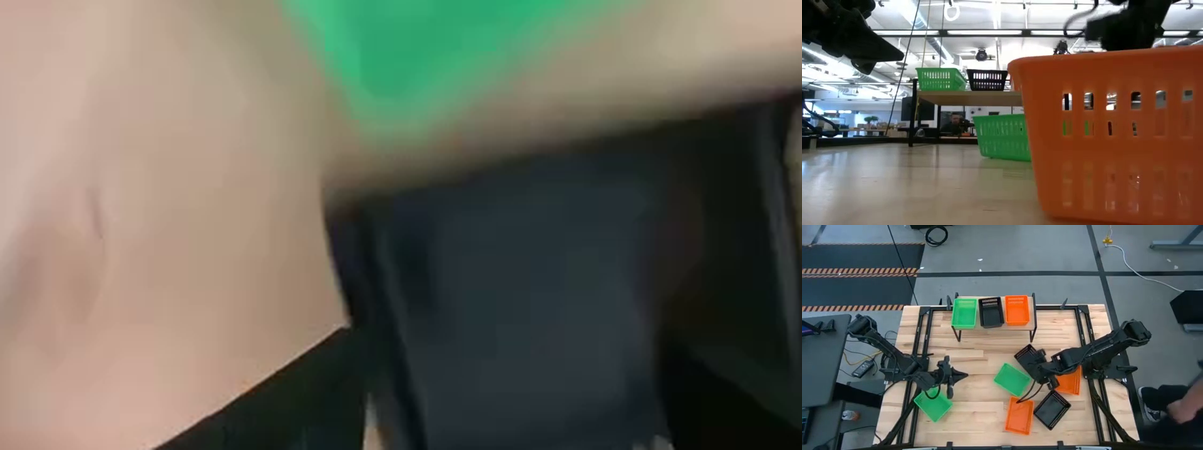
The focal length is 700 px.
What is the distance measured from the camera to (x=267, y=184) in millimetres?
170

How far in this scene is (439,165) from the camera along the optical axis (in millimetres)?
178

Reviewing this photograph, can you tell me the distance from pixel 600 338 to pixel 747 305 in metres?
0.05

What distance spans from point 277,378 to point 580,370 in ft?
0.39

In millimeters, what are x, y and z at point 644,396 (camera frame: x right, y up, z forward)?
(69, -48, 189)

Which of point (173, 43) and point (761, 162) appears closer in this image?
point (173, 43)

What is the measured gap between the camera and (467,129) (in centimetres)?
18.0

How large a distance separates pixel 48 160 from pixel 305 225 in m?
0.06

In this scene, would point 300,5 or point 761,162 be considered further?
point 761,162

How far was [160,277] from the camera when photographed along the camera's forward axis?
16.7 cm

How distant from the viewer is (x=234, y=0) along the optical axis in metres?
0.16

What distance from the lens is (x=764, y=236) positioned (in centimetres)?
19.4

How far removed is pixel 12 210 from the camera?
0.518 feet

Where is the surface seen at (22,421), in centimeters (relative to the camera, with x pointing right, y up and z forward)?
(-8.5, -4.5, 16.3)

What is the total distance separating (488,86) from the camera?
18.0 centimetres

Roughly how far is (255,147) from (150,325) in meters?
0.05

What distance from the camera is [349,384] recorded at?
0.09m

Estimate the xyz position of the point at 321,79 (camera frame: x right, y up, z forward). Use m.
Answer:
(-0.019, 0.035, 0.170)

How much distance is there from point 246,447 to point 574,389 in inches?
5.30

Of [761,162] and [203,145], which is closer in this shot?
[203,145]
